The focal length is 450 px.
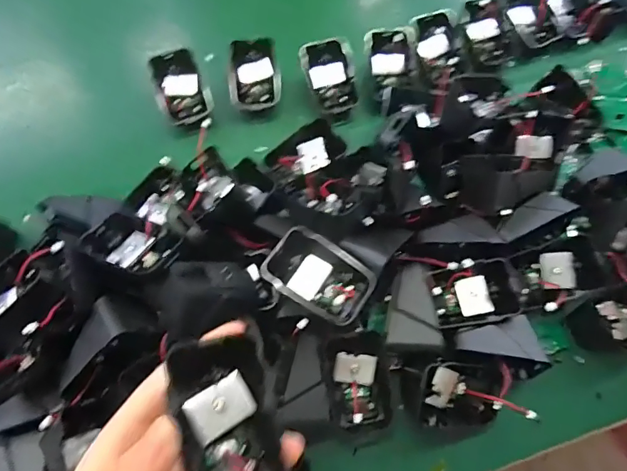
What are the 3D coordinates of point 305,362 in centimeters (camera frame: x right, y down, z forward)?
(-0.6, 8.7, 31.4)

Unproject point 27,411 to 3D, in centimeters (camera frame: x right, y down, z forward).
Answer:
(-19.0, 11.6, 29.6)

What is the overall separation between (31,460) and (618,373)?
0.419 m

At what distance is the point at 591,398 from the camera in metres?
0.361

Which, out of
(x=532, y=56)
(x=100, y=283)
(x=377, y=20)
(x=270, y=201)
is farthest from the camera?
(x=377, y=20)

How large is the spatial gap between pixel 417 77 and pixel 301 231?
0.221m

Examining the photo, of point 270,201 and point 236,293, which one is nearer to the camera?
point 236,293

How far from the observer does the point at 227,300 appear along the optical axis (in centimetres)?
31.2

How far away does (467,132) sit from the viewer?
383 mm

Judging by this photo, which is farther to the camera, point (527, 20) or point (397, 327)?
point (527, 20)

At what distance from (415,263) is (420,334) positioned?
0.169 feet

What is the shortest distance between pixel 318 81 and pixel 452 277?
0.226 metres

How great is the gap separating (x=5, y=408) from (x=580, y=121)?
1.708 ft

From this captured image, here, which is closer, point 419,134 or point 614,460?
point 419,134

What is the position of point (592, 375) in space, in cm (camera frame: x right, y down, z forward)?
(21.6, 10.8, 36.1)

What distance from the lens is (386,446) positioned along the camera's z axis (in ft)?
1.092

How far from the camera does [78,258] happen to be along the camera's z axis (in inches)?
11.84

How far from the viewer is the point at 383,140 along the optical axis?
1.143 feet

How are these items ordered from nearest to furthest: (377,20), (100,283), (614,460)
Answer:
(100,283)
(377,20)
(614,460)

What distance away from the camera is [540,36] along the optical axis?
1.535ft

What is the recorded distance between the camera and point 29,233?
1.169ft

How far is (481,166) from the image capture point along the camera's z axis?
0.356m

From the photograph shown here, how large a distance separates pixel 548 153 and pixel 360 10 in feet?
1.451
